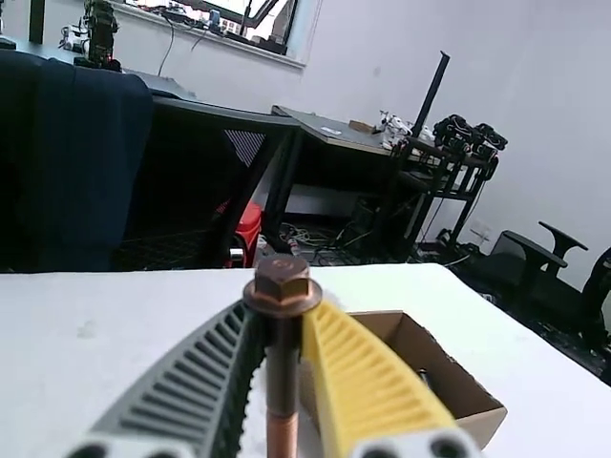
**Question:** Which is more close to camera, point [534, 95] or point [439, 289]?
**Answer:** Point [439, 289]

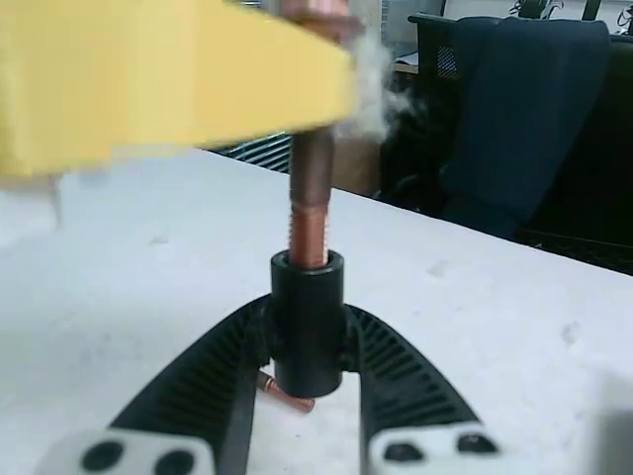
**Question:** Which is more close to camera, point [171, 403] or point [292, 380]?
**Answer:** Point [171, 403]

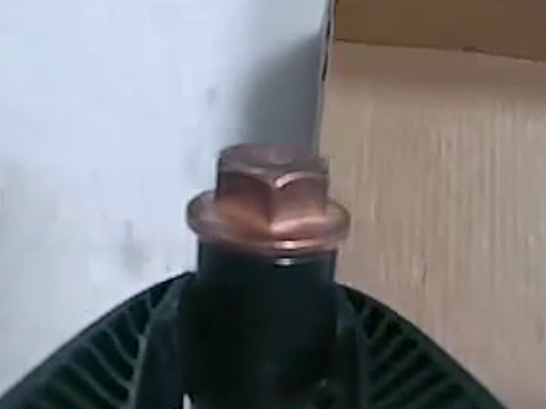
**Question:** Which is more close to camera, point [247, 105] or the sleeved bolt @ [271, 201]?
**Answer:** The sleeved bolt @ [271, 201]

